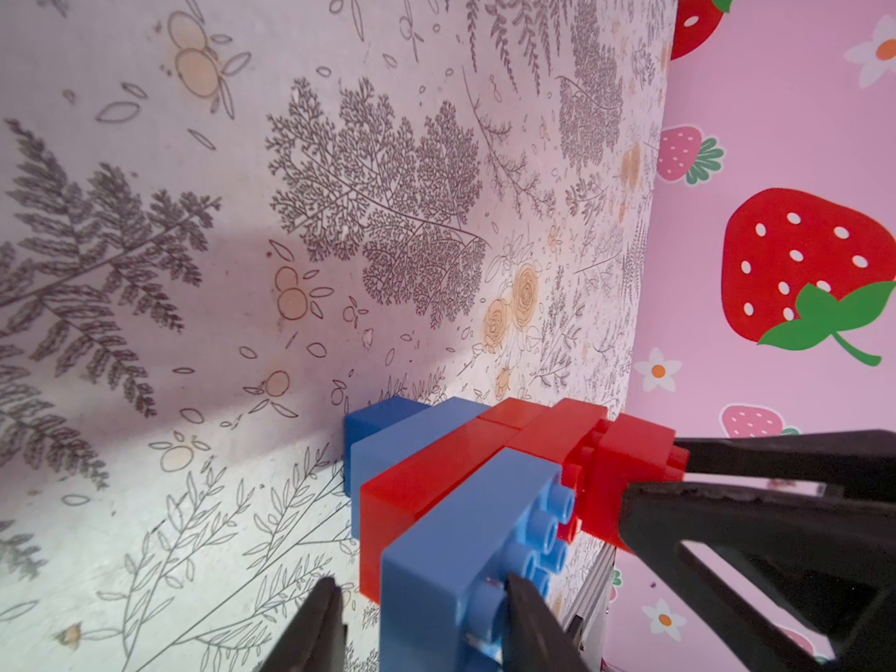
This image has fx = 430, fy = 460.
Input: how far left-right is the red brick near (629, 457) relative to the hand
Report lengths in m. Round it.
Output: 0.06 m to the right
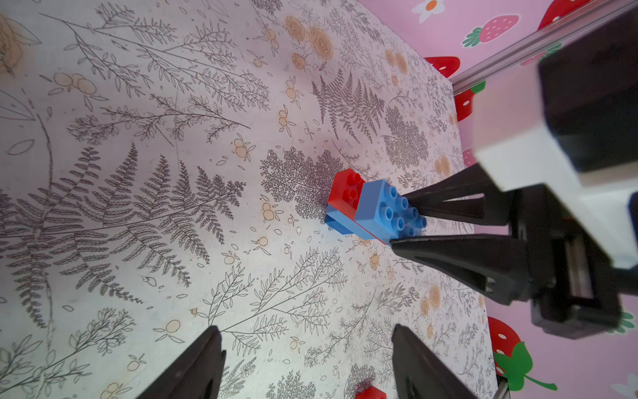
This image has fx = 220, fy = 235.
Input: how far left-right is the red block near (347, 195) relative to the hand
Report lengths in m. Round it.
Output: 0.03 m to the right
